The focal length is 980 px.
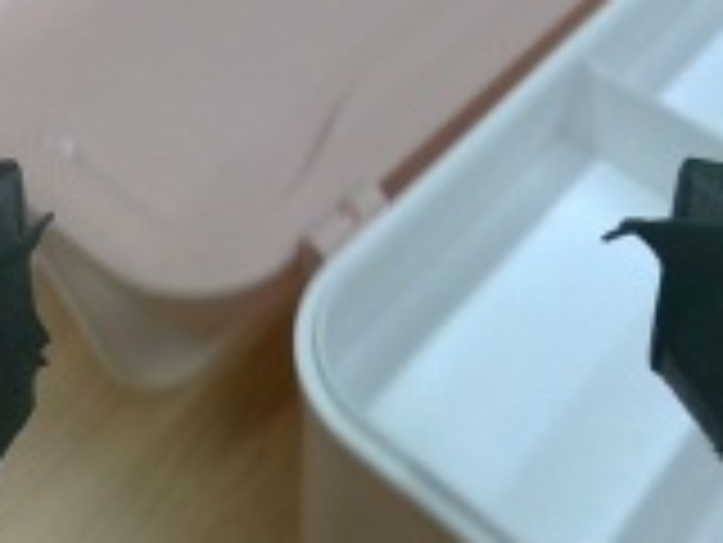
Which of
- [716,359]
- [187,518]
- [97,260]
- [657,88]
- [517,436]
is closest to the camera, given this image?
[716,359]

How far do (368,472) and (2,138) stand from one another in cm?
14.0

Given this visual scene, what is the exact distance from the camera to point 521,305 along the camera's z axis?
215 millimetres

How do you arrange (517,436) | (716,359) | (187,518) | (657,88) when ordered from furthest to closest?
(187,518) → (657,88) → (517,436) → (716,359)

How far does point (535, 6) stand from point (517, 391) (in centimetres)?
11.6

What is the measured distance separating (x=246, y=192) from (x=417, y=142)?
0.043 metres

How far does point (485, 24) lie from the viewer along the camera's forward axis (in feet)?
0.874

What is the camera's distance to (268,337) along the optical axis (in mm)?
326

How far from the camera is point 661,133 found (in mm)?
231

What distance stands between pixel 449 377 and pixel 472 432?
0.013 m

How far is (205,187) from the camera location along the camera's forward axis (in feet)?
0.792

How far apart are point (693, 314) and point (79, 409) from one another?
0.243 meters

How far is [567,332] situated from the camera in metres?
0.212

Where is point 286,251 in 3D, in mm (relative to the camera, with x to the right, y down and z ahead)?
(-17, -4, 212)

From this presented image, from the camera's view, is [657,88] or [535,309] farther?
[657,88]

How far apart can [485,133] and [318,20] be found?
8.7 cm

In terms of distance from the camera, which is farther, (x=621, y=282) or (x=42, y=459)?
(x=42, y=459)

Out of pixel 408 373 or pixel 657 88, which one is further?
pixel 657 88

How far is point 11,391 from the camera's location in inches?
3.61

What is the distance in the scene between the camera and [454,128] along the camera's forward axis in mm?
240

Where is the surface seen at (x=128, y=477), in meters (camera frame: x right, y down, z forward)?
(-0.071, 0.063, 0.296)

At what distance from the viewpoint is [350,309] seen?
0.194 m

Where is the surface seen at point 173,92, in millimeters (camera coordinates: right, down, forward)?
(-51, -49, 263)
